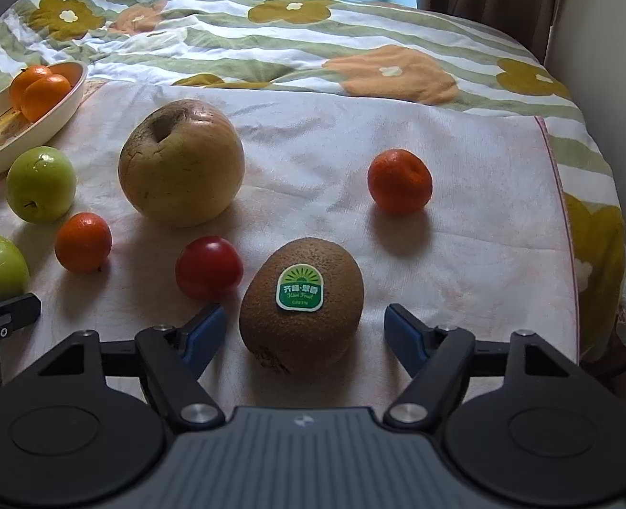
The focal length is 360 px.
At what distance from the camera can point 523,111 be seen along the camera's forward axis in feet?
1.875

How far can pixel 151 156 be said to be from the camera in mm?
159

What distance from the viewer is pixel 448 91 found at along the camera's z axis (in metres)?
0.632

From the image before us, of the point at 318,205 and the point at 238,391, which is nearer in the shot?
the point at 238,391

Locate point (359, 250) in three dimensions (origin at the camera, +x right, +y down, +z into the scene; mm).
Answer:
(25, -2, 192)

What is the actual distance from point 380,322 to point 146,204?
133mm

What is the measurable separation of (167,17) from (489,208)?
1.188 m

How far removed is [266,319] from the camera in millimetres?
120

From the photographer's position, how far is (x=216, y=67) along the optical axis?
710 millimetres

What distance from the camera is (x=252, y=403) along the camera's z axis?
14.5 cm

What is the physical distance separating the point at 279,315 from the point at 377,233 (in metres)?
0.098

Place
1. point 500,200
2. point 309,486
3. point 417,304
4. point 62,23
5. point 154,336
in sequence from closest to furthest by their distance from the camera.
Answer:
point 309,486, point 154,336, point 417,304, point 500,200, point 62,23

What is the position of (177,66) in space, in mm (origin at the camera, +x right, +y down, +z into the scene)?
(-327, -451, 729)

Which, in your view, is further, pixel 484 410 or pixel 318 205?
pixel 318 205

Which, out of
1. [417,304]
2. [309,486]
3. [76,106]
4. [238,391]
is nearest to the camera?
[309,486]

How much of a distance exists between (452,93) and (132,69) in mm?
772

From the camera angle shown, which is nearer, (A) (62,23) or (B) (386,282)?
(B) (386,282)

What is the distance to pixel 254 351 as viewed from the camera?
12.4 centimetres

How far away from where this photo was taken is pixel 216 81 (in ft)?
2.237

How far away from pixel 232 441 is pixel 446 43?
3.300 ft

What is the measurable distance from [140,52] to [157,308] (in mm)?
946

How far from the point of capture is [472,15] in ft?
3.347

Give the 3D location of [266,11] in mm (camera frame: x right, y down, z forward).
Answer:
(-135, -720, 876)
